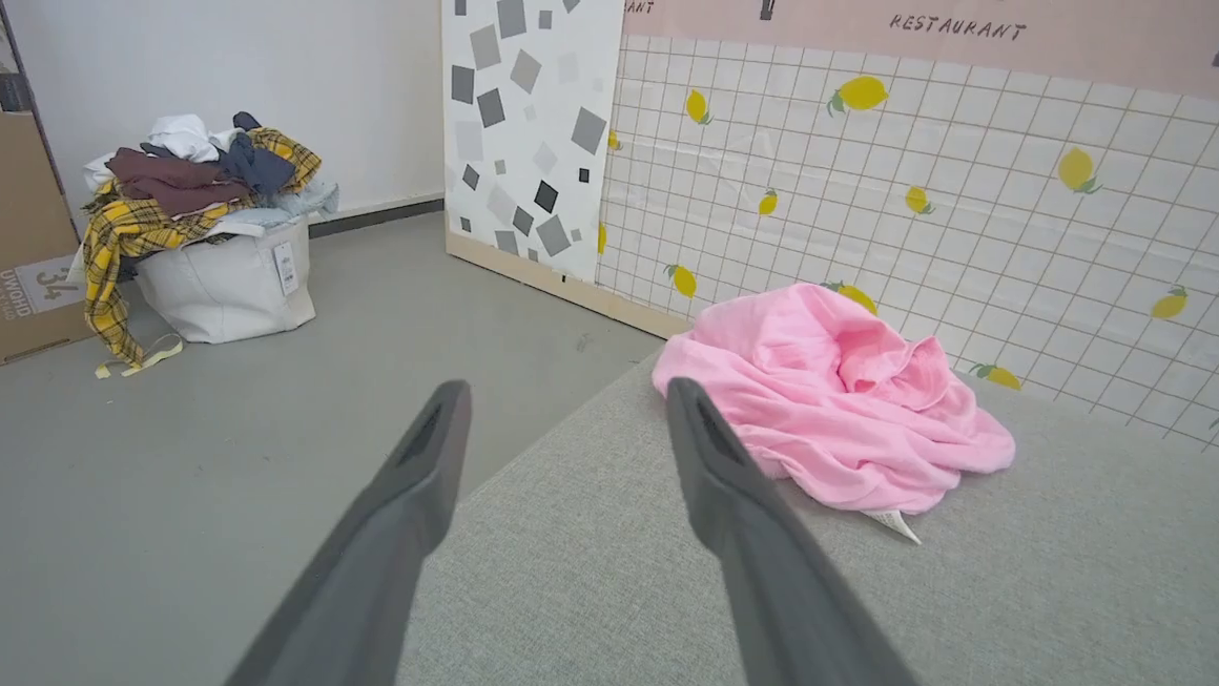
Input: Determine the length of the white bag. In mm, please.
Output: 351 mm.
